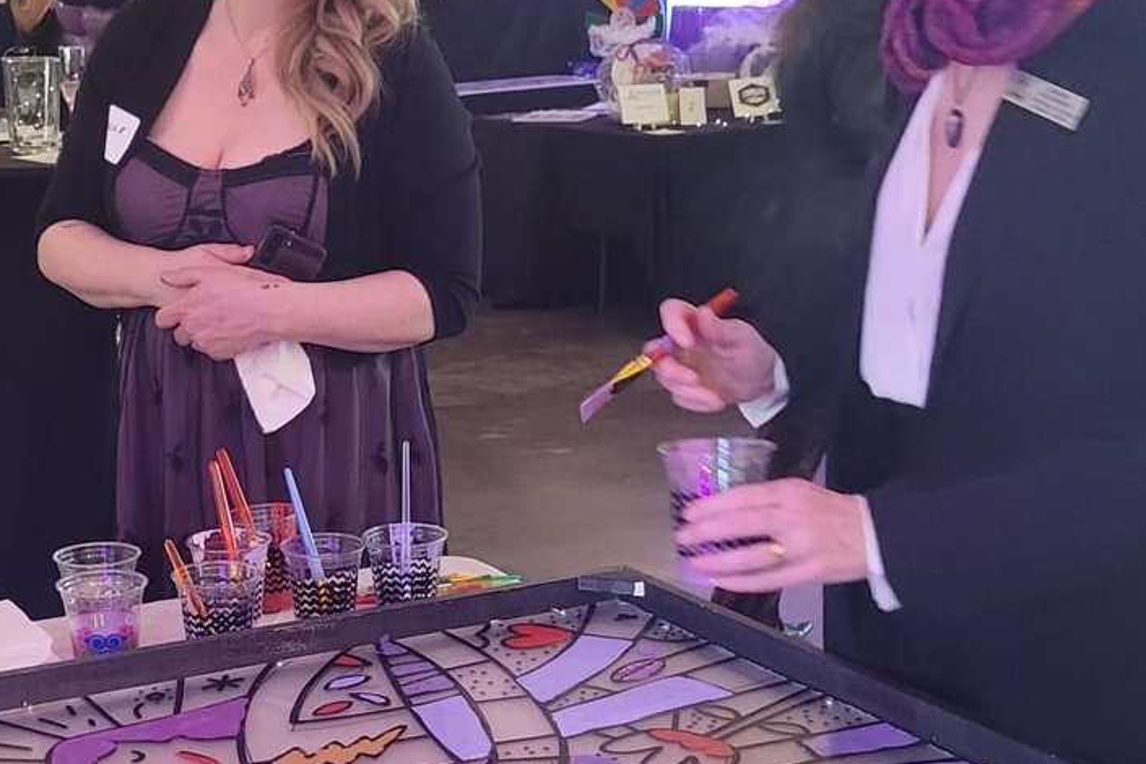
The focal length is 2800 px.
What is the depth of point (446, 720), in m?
2.162
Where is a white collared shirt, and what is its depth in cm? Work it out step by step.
Pixel: (899, 291)
Edge pixels: (876, 603), (943, 69)
Size in the image = sqrt((943 - 876)^2 + (603 - 69)^2) = 538 px
Physical size ≈ 42.5 cm
Depth = focal length * physical size / size in the image = 2800 * 42.5 / 538 = 221.2 cm
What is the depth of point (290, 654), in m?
2.292
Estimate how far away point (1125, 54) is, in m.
2.028
